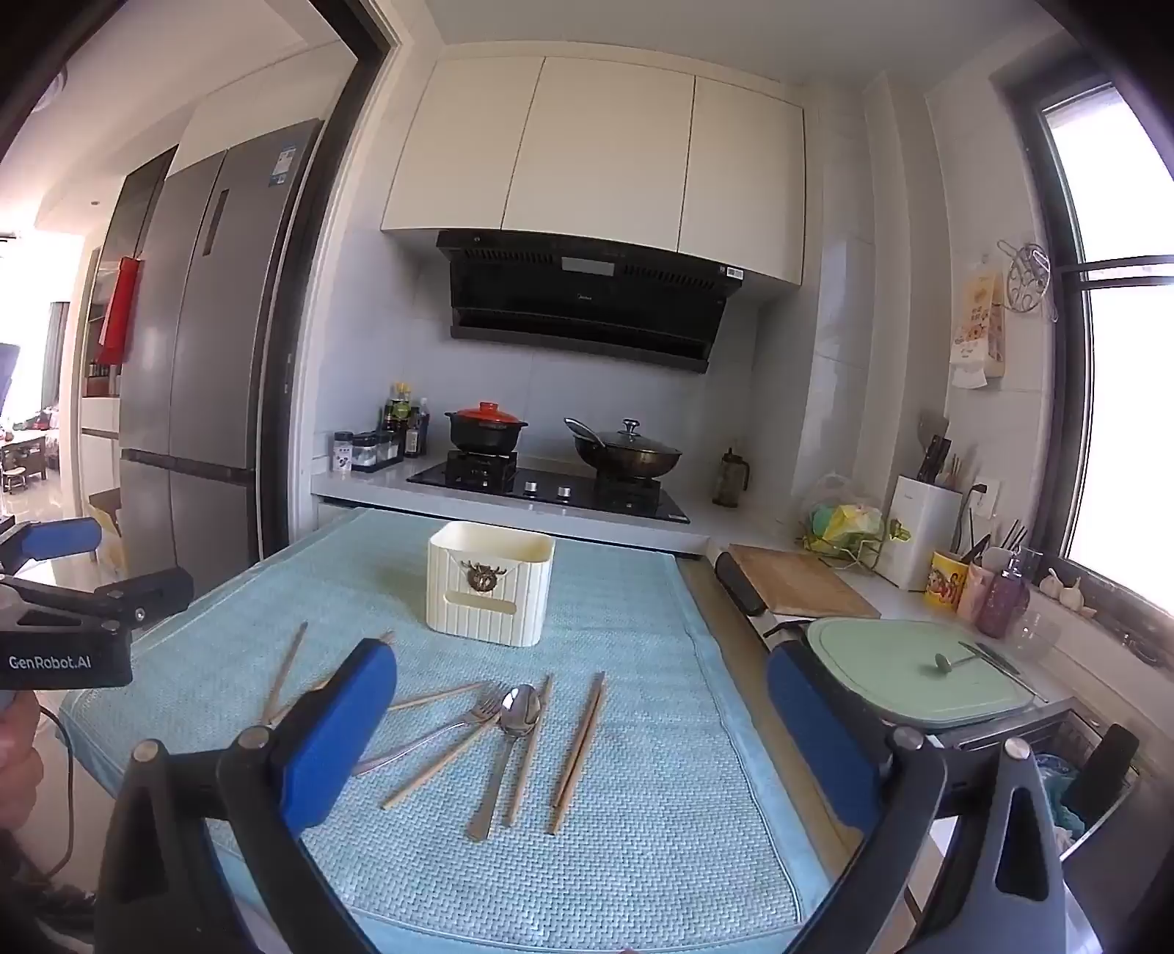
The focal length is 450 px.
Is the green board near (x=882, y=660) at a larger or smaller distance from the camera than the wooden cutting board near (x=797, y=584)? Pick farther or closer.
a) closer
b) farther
a)

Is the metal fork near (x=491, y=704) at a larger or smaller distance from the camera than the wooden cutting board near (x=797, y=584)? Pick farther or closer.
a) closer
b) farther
a)

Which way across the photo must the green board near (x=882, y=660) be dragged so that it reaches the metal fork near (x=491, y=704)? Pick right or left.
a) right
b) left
b)

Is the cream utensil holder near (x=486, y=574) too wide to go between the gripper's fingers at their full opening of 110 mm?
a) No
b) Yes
b)

